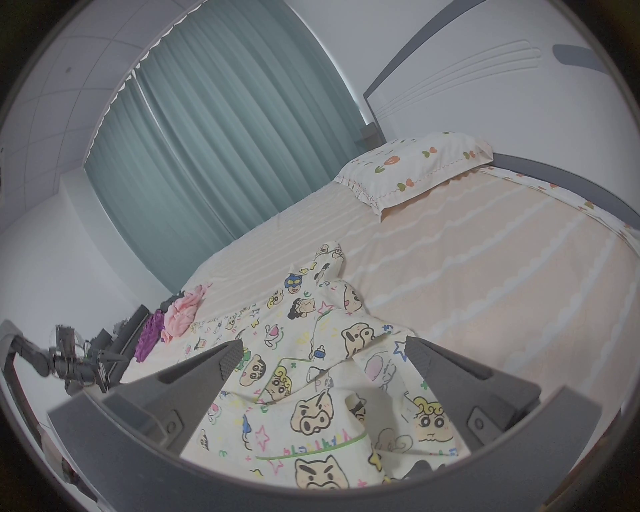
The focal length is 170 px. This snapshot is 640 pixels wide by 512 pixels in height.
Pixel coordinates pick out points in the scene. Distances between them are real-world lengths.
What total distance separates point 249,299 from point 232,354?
1.298 ft

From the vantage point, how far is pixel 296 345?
0.802 ft

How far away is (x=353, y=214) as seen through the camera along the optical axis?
51.6 cm

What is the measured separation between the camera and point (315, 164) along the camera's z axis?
1.402 metres

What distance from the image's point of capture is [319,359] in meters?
0.197

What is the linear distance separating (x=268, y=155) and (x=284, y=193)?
1.214 ft

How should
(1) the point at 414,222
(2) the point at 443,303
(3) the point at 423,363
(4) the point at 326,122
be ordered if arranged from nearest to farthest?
1. (3) the point at 423,363
2. (2) the point at 443,303
3. (1) the point at 414,222
4. (4) the point at 326,122

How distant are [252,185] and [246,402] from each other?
1624 millimetres

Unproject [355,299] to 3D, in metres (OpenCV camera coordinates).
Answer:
(0.051, 0.062, 0.242)

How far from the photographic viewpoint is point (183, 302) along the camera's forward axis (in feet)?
1.904

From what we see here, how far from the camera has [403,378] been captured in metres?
0.130

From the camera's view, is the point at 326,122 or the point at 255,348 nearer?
the point at 255,348

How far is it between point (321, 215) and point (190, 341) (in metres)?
0.643

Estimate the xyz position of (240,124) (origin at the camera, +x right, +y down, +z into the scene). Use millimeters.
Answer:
(-682, -1131, 1175)

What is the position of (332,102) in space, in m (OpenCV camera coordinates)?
(0.107, -1.286, 1.144)

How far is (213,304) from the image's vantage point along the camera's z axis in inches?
21.81

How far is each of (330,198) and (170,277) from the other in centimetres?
250.5

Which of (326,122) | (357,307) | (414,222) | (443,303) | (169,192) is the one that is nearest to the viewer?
(443,303)

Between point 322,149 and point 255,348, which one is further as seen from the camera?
point 322,149

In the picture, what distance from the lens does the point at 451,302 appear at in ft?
0.563

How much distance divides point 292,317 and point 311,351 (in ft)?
0.260

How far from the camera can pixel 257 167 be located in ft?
4.539
